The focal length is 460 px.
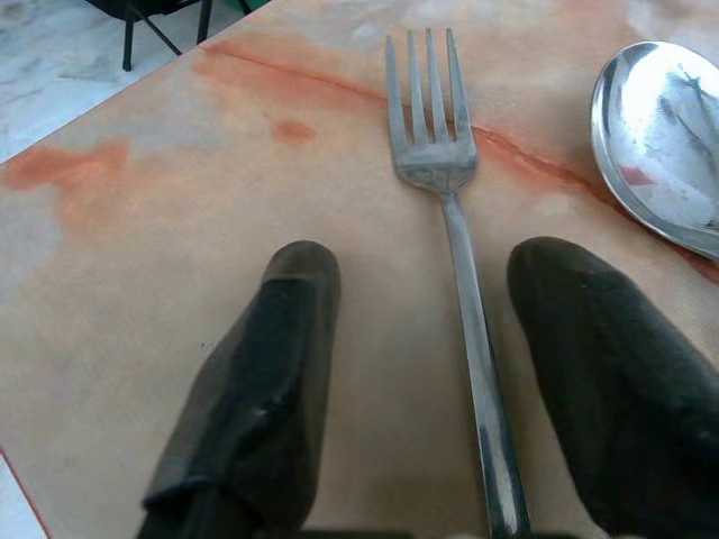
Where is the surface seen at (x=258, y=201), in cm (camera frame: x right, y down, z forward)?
(-2.7, -1.7, 12.1)

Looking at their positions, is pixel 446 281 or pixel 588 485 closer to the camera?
pixel 588 485

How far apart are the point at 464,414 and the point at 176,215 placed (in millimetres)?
85

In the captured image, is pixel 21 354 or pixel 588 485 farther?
pixel 21 354

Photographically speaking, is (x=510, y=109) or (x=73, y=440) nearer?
(x=73, y=440)

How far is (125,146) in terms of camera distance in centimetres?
13.2

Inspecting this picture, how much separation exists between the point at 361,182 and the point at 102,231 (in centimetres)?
6.8

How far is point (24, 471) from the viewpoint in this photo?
87mm

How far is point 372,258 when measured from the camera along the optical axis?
111mm

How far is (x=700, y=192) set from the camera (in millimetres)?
114

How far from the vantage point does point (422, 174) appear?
0.121m

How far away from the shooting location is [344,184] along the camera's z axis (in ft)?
0.407

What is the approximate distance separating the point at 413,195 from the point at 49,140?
11.0cm

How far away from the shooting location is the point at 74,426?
92 mm

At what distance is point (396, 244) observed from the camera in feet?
0.370

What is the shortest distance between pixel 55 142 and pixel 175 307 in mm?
73

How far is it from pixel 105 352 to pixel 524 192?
0.108 m

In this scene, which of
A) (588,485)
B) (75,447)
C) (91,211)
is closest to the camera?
(588,485)

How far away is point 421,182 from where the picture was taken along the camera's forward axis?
0.393 ft

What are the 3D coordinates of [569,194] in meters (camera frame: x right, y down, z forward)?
(0.055, -0.019, 0.119)

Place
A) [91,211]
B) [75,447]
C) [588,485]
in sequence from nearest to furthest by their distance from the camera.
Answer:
[588,485], [75,447], [91,211]

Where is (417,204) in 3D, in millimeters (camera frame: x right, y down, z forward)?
(15, -16, 119)
